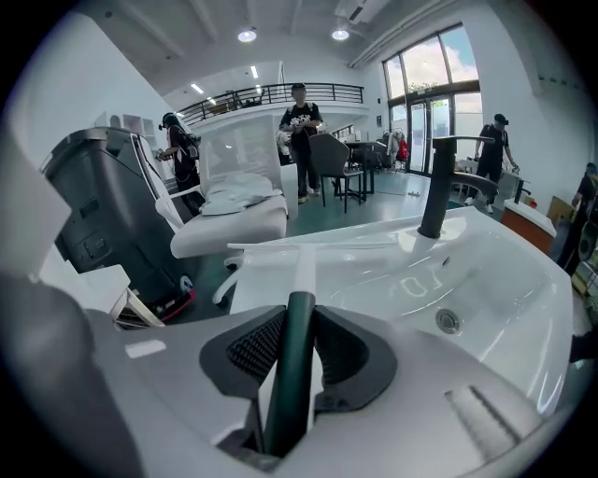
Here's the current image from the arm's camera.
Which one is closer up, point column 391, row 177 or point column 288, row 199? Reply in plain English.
Out of point column 391, row 177 and point column 288, row 199, closest to the camera is point column 288, row 199.
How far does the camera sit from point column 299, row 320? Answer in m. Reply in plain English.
From where the picture was taken, point column 299, row 320 is about 0.09 m away.
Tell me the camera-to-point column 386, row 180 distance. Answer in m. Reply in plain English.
The estimated depth of point column 386, row 180 from the camera is 2.73 m.
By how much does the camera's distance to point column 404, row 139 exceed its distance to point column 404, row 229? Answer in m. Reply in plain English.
Behind point column 404, row 229, at a greater camera distance, sits point column 404, row 139, by 2.85 m.
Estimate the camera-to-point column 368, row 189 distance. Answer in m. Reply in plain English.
In this image, the depth of point column 368, row 189 is roughly 1.98 m.
